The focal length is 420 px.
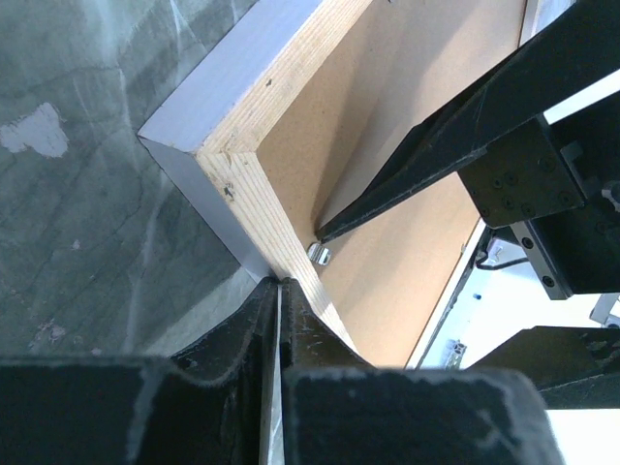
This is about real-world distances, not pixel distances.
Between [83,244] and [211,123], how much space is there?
0.04 m

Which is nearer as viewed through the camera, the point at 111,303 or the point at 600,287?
the point at 111,303

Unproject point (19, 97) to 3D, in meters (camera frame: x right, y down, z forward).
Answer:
(-0.054, -0.025, 0.076)

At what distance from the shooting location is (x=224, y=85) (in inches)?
3.96

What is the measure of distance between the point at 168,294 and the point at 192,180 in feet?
0.14

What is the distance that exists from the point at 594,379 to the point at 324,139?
0.12 metres

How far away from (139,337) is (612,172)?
171 millimetres

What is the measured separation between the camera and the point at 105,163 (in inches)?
3.73

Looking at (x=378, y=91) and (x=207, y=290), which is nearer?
(x=207, y=290)

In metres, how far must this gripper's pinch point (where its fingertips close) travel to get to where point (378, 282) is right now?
0.13

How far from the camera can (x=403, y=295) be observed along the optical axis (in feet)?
1.09

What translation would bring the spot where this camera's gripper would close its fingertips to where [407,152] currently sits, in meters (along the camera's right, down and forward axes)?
(0.052, -0.052, 0.030)

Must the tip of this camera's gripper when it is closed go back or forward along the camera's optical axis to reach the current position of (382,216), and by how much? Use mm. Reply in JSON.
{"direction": "forward", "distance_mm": 88}

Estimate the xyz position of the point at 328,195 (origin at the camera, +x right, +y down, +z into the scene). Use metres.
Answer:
(0.008, -0.015, 0.173)

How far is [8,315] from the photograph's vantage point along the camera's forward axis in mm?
88

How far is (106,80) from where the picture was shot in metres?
0.09

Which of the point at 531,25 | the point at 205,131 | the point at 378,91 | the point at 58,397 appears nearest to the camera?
the point at 58,397

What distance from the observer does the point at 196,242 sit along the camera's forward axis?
13.0 cm

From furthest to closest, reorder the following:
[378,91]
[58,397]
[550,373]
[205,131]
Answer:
[378,91] → [550,373] → [205,131] → [58,397]

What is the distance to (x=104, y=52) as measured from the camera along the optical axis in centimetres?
8.6

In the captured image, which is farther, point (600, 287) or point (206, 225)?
point (600, 287)

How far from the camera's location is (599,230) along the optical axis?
170mm

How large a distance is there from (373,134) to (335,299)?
87 millimetres

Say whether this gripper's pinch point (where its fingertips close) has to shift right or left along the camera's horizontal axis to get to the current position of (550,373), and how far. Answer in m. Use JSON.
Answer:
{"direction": "right", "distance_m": 0.098}

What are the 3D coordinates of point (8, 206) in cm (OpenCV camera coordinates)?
(-6.0, -0.5, 8.1)

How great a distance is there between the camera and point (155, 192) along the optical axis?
11.0 cm

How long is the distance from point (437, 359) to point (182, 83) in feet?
2.86
